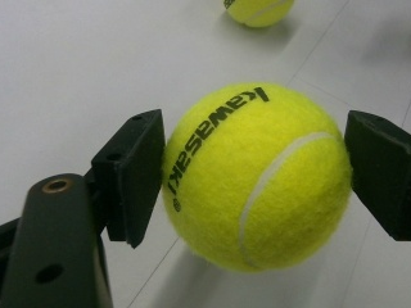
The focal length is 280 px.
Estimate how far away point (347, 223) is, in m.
0.168
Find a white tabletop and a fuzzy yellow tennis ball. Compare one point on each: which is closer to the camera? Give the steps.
White tabletop: pixel (61, 71), depth ≈ 20.3 cm
Fuzzy yellow tennis ball: pixel (258, 175), depth ≈ 6.6 cm
Depths: 6.6 < 20.3
Closer: fuzzy yellow tennis ball
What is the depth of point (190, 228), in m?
0.075
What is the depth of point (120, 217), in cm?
7.5
